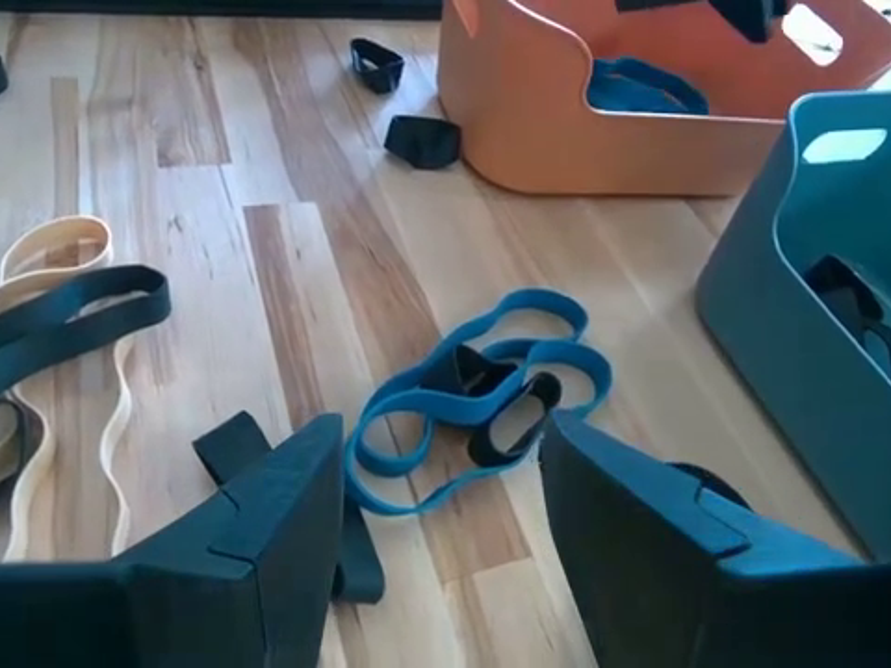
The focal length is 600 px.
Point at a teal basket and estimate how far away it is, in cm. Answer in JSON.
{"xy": [862, 192], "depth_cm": 36.6}
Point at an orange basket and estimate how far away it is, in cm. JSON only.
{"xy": [550, 147], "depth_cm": 36.2}
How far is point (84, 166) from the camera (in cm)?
34.9
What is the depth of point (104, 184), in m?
0.343
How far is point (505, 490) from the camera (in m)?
0.274
